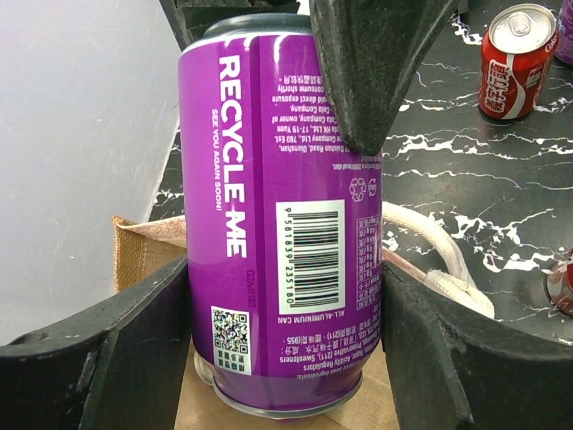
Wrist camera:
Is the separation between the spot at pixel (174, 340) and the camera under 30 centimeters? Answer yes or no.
yes

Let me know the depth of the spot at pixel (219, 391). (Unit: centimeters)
12.0 centimeters

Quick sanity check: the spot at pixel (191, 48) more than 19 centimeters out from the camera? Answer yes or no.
no

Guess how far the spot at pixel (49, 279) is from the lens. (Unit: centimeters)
52.1 centimeters

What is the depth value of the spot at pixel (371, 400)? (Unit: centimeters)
41.9 centimeters

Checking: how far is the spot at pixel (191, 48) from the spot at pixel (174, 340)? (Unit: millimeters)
86 millimeters

